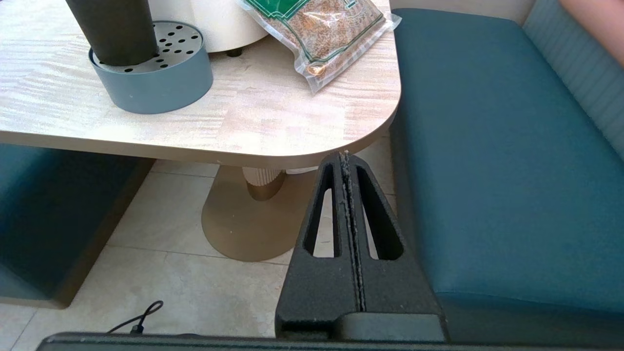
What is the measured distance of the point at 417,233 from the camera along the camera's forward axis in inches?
24.42

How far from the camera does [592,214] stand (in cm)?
59.1

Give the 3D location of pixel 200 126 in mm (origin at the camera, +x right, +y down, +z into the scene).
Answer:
(-118, -52, 331)

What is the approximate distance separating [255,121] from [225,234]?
0.82m

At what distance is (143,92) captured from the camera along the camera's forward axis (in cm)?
32.2

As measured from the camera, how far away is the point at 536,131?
74.0cm

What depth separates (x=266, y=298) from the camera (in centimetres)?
94.0

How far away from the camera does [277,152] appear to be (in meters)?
0.31

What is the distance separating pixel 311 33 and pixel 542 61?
945mm

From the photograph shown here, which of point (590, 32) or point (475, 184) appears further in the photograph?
point (590, 32)

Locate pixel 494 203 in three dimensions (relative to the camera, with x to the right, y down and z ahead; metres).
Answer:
(0.354, 0.053, 0.604)

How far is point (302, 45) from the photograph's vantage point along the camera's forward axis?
1.191 feet

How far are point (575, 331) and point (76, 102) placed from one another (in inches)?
34.00

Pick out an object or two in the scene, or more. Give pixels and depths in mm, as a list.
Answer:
- blue seat (487, 170): 658 mm

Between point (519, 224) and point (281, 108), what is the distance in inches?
19.73

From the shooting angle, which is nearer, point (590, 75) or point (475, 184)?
point (475, 184)

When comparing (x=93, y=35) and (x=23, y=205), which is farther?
(x=23, y=205)

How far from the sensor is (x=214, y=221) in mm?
1107
